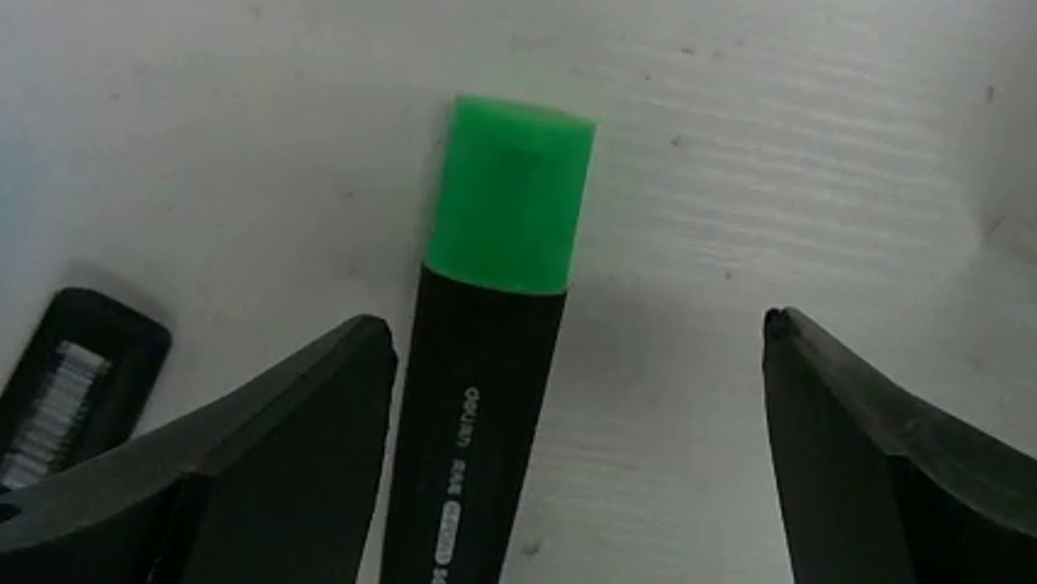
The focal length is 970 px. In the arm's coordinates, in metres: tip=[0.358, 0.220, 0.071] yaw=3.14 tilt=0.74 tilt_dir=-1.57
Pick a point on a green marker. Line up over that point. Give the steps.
Green marker: pixel (483, 446)
Where the gripper would land: (585, 280)
Offset right in the picture ≈ -0.019 m
Offset up in the picture ≈ -0.029 m
Picture right, in the arm's axes = (cos(yaw), sin(yaw)) = (cos(3.14), sin(3.14)) = (-1.000, 0.002)
Picture up, in the arm's axes = (-sin(yaw), cos(yaw)) = (-0.002, -1.000)
Move = offset right × picture right + offset up × picture up = -0.019 × (-1.000, 0.002) + (-0.029) × (-0.002, -1.000) = (0.019, 0.029) m
Goal = tip + move = (0.358, 0.220) + (0.019, 0.029) = (0.377, 0.249) m
Distance to move = √(0.019² + 0.029²) = 0.035 m
Lined up before the move (within 0.02 m)? 0.035 ≥ 0.02, so no
